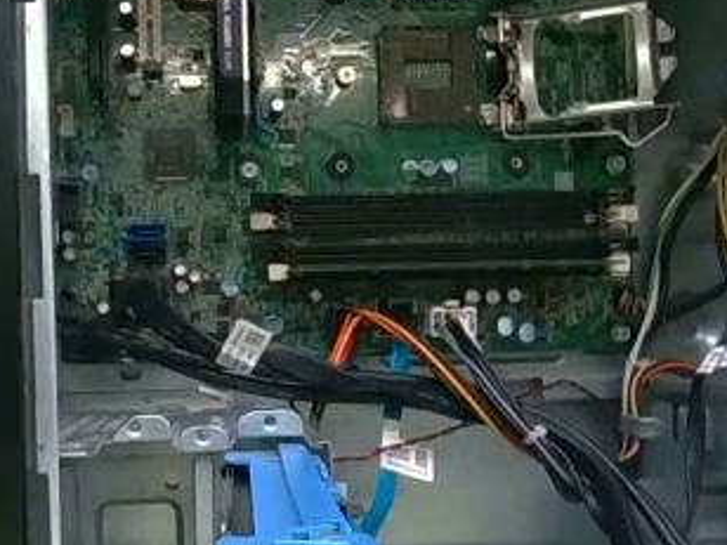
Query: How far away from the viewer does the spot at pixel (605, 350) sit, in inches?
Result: Around 16.4 in
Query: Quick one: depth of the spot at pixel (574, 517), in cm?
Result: Around 42.6 cm
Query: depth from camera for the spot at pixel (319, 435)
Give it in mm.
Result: Around 341 mm
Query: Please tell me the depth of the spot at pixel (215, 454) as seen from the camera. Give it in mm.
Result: Around 250 mm
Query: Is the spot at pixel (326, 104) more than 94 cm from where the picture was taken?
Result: No
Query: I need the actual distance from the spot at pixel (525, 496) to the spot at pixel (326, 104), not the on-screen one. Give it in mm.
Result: Around 193 mm
